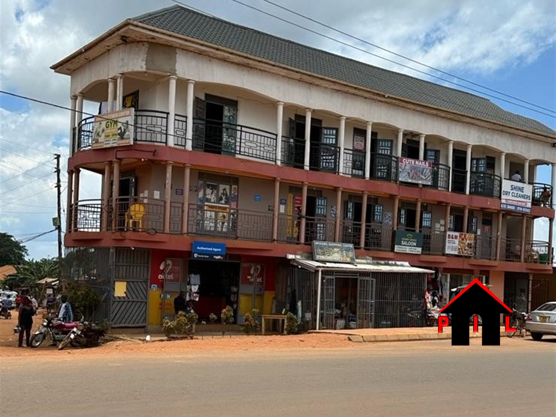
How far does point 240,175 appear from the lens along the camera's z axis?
22.5 meters

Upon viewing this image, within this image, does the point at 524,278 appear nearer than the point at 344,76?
No

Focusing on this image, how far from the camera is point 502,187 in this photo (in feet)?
97.6

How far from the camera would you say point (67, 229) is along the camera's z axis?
2264 cm

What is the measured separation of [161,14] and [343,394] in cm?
1651

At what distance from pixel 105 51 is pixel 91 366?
12.7 metres

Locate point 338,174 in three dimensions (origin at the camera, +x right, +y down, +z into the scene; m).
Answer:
(2.33, -1.28, 24.30)

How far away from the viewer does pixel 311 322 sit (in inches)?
845

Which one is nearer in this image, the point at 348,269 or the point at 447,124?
the point at 348,269

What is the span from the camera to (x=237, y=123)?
22688mm

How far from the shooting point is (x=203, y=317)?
22.0m

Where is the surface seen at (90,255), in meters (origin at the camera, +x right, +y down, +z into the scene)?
(-6.17, 1.55, 20.94)

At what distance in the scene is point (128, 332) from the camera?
1956cm

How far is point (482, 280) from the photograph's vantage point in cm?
2919

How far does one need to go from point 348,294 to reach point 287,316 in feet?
16.7

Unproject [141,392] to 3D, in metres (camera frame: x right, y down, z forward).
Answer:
(-1.90, 2.57, 8.90)

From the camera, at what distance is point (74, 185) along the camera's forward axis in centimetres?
2295

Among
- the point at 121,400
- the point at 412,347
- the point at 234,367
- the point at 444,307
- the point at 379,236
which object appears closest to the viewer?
the point at 444,307

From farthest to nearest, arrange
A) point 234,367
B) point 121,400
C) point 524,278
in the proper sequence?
point 524,278 → point 234,367 → point 121,400

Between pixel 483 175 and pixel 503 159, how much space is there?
1671 mm

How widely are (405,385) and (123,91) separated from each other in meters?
15.6

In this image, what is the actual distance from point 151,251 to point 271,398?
1240 centimetres

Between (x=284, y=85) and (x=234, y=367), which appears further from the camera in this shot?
(x=284, y=85)
